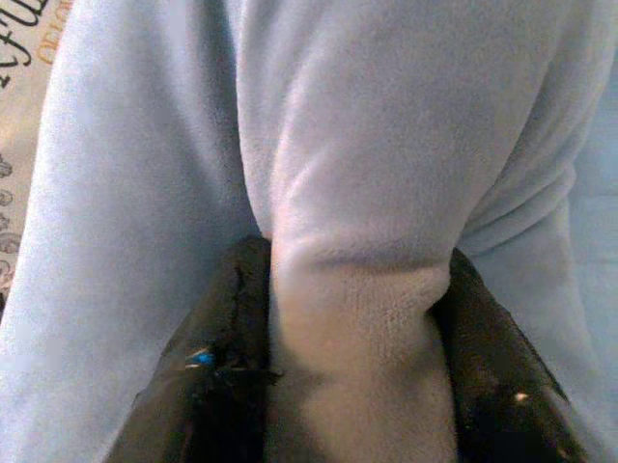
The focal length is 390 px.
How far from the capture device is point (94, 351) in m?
0.089

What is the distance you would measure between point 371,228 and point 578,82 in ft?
0.183

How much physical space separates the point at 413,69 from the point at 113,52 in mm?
72

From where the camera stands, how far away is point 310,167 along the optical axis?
0.237 feet

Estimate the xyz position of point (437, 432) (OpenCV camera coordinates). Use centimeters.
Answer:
(2.1, 3.3, 6.3)

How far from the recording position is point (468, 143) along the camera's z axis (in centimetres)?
6.6

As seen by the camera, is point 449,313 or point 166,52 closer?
point 449,313

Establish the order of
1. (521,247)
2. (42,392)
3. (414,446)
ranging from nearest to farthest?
(414,446), (42,392), (521,247)

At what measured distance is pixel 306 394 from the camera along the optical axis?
0.066m

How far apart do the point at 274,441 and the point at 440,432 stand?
1.07 inches

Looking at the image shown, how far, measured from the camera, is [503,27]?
6.3cm

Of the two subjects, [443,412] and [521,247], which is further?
[521,247]

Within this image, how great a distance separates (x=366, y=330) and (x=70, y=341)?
0.067 m

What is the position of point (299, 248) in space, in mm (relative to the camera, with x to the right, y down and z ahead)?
(-1, 3, 72)

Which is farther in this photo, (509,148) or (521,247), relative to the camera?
(521,247)

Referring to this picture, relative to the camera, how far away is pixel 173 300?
0.093 m

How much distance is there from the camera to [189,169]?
0.095 meters

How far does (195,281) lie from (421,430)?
0.059 m

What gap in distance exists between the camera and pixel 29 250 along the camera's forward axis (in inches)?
3.76

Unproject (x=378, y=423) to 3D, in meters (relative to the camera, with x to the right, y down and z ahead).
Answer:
(0.011, 0.031, 0.063)

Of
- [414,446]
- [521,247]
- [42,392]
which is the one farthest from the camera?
[521,247]

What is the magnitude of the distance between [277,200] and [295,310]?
2.4 cm

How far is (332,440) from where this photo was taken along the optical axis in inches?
2.48
